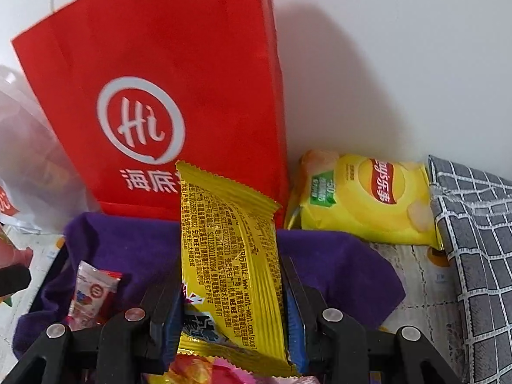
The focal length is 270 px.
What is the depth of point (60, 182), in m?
0.30
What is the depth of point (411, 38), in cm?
21.1
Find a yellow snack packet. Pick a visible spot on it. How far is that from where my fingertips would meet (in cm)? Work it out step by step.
Where the fingertips would meet: pixel (236, 269), depth ≈ 12.9 cm
Yellow snack packet: pixel (229, 261), depth ≈ 9.3 cm
Ahead = object depth − fingertip depth = 9.3 − 12.9 = -3.6 cm
Right of the fingertips ≈ -0.3 cm
Down from the fingertips ≈ -1.3 cm
Distance = √(ahead² + right² + down²) = √((-3.6)² + (-0.3)² + (-1.3)²) = 3.8 cm
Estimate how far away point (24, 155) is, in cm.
25.5
